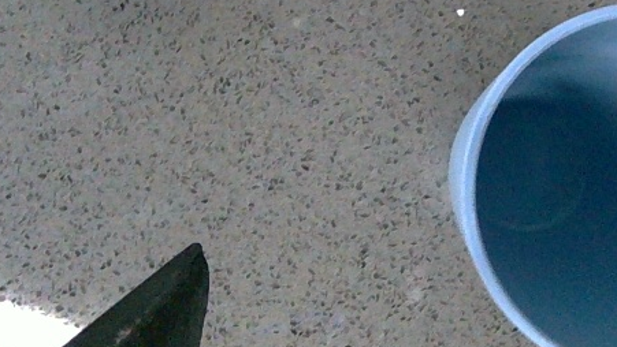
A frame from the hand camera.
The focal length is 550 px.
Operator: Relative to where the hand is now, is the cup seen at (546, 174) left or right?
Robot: right
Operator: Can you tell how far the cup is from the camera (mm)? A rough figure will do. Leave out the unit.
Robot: 214
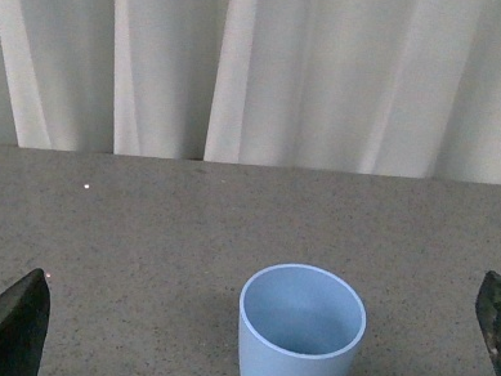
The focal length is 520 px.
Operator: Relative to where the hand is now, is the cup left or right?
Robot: right
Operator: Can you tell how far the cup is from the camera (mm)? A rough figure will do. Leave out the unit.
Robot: 371
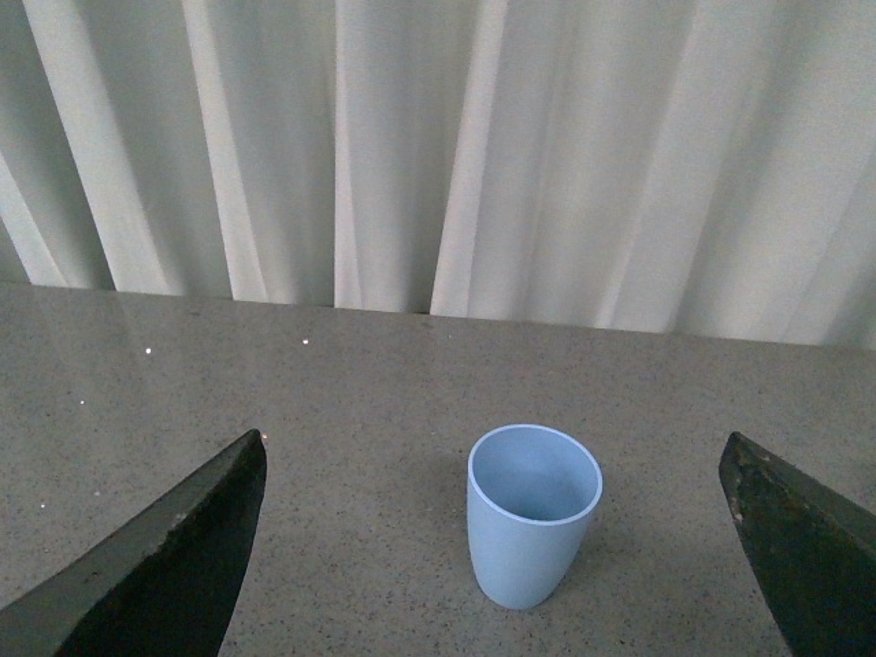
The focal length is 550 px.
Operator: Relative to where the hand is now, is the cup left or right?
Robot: right
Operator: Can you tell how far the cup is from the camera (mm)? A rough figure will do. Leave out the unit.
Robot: 371
